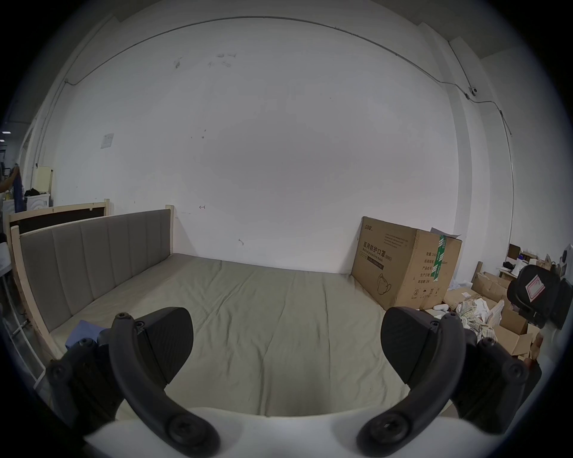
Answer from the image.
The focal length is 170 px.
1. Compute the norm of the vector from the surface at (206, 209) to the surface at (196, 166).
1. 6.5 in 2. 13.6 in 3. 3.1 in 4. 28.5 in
2. 13.6 in
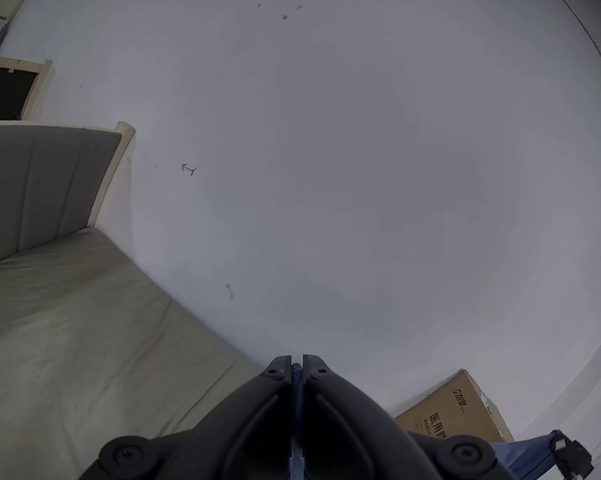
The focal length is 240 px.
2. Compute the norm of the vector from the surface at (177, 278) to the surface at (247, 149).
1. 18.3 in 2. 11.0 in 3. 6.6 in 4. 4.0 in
1. 18.3 in
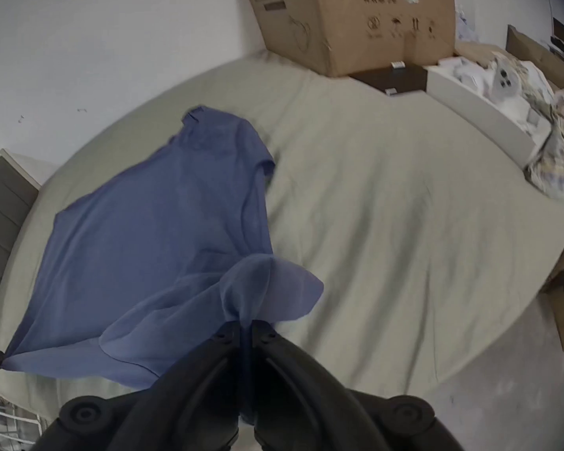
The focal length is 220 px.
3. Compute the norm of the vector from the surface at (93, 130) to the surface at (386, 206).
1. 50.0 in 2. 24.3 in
1. 50.0 in
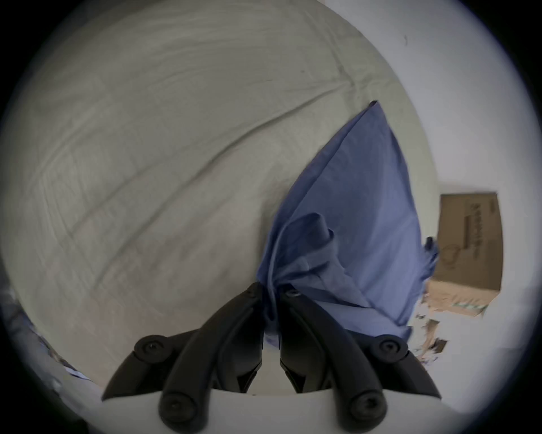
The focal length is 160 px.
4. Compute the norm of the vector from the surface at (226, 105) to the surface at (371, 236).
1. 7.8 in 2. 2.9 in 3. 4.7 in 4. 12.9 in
1. 7.8 in
